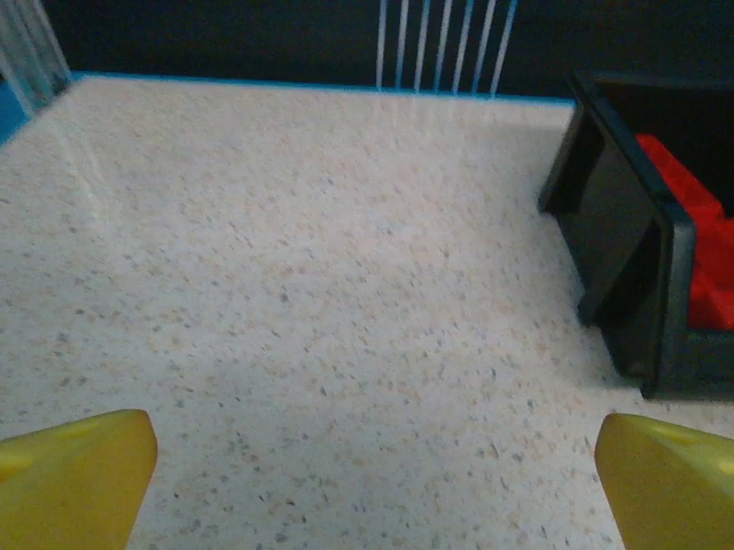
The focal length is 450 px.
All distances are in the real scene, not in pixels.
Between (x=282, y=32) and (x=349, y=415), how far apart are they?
0.351 m

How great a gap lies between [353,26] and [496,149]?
0.171 meters

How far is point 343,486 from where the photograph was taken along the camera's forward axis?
166 mm

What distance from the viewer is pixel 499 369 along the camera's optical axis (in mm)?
205

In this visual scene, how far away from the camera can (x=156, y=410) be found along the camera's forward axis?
0.603 ft

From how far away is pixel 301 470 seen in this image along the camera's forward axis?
0.170 m

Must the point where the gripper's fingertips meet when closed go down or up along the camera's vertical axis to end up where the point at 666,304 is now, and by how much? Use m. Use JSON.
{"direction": "up", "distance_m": 0.023}

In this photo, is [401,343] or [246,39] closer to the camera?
[401,343]

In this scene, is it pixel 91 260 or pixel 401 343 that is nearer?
pixel 401 343

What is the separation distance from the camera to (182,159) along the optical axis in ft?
1.026

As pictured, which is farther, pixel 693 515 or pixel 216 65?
pixel 216 65

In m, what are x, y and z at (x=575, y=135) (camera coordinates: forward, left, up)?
(0.242, -0.114, 0.076)

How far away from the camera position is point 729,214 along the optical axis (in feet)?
0.880

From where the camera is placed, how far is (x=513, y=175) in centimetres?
31.7

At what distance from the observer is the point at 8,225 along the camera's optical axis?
0.259 m

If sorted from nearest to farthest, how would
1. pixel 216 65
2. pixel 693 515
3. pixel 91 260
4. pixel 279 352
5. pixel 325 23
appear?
pixel 693 515
pixel 279 352
pixel 91 260
pixel 325 23
pixel 216 65

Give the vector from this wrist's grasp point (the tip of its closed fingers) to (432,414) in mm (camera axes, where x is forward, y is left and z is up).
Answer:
(95, -27, -25)

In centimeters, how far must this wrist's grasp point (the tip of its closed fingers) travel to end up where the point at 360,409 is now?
9.8

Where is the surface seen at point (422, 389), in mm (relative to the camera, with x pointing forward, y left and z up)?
(196, -24, -50)

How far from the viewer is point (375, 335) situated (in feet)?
0.707

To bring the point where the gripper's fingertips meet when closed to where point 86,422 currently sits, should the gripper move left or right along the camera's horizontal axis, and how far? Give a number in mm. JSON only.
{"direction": "left", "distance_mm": 55}

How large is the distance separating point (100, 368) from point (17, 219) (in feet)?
0.438

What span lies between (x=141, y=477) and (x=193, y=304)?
0.467ft

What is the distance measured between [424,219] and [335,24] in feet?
0.736

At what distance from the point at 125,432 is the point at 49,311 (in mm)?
172

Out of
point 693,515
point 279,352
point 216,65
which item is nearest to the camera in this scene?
point 693,515

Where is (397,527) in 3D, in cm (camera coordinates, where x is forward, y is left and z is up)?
(15.8, -1.1, -9.0)
